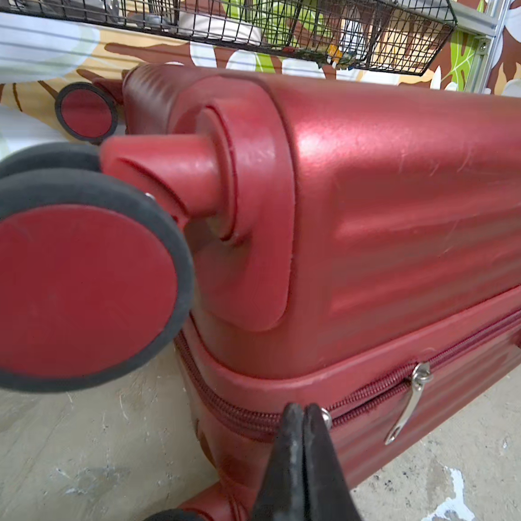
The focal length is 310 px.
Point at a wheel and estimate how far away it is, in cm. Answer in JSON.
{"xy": [53, 290], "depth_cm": 7.1}
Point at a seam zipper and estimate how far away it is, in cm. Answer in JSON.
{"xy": [246, 420], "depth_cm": 12.5}
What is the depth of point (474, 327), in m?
0.18
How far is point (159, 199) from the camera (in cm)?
8.2
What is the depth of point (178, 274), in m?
0.09
